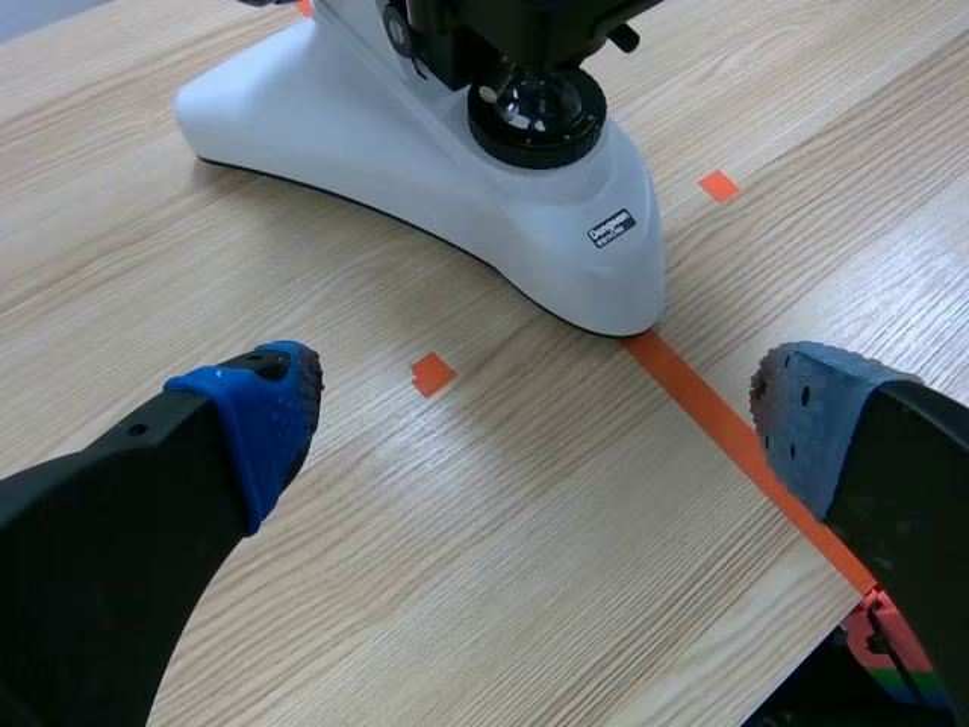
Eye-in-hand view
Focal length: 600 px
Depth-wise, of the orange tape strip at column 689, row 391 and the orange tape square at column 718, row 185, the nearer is the orange tape strip.
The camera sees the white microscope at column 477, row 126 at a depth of 26.3 cm.
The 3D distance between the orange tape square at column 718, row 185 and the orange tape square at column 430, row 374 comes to 21.2 cm.
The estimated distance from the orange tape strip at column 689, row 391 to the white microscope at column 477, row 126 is 16.3 cm.
